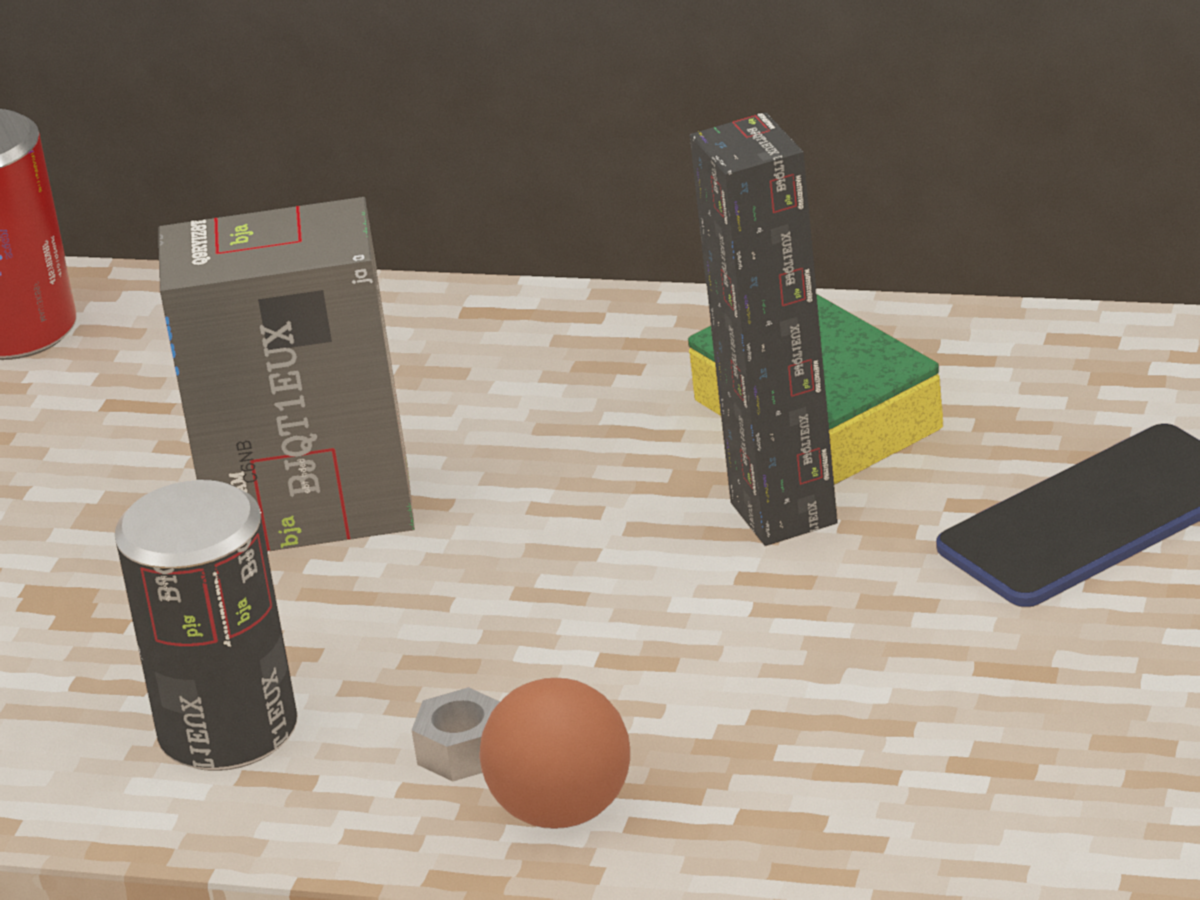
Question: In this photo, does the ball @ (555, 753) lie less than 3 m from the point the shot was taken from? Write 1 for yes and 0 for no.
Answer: 1

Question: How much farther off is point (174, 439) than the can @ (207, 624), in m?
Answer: Around 0.29 m.

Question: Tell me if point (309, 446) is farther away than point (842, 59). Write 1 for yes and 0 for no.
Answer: 0

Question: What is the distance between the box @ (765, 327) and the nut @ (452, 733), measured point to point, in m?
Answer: Around 0.24 m.

